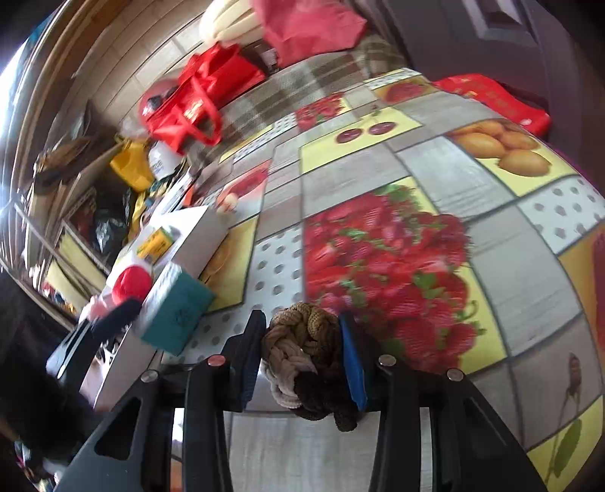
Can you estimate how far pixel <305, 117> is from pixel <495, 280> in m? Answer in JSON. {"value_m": 0.432}
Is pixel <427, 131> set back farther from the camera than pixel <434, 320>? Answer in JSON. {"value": true}
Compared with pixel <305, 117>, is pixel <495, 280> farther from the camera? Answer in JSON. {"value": false}
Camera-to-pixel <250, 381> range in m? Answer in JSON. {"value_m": 0.081}
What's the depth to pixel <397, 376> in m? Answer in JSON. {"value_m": 0.068}
